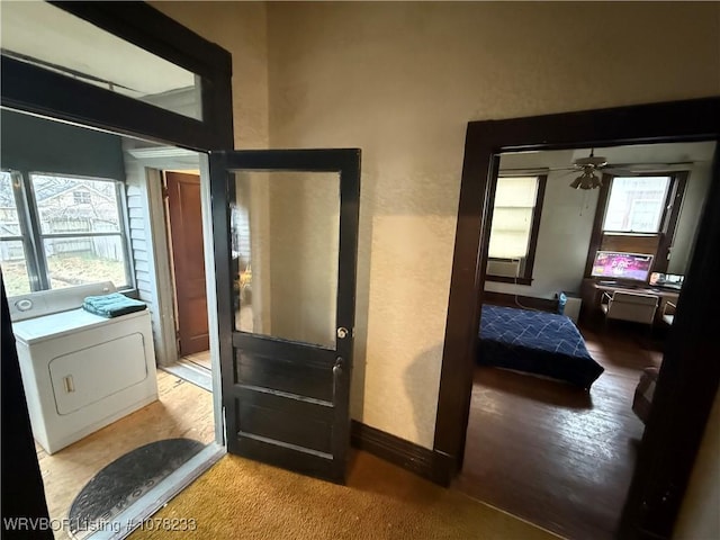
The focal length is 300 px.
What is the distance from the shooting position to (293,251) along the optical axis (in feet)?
6.75

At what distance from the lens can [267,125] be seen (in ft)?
6.48

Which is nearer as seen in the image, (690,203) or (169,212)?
(169,212)

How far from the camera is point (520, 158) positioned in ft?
16.2

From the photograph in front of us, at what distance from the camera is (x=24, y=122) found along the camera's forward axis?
2352 millimetres

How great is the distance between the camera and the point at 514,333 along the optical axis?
3.40m

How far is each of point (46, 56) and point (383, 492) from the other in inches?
105

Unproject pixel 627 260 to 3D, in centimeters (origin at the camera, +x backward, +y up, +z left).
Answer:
(-464, 15, -415)

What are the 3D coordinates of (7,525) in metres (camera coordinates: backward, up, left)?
(-1.05, -0.90, 1.24)

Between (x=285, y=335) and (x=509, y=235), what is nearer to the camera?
(x=285, y=335)

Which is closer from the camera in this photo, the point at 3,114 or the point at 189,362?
the point at 3,114

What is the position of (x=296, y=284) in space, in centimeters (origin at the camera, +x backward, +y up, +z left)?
(-208, -10, 44)

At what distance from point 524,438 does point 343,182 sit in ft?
7.68

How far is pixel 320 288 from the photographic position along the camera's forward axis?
1996mm

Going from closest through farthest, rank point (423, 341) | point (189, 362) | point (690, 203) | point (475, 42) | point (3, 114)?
point (475, 42)
point (423, 341)
point (3, 114)
point (189, 362)
point (690, 203)

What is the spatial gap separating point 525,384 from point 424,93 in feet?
9.59

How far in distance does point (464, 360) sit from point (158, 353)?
3065 millimetres

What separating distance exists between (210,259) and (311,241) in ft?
2.02

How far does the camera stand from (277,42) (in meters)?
1.85

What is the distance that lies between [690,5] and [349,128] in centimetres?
144

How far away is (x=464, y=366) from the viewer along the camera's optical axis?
169 centimetres

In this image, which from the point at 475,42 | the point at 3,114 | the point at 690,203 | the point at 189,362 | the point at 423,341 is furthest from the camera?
the point at 690,203

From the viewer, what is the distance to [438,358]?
177 cm
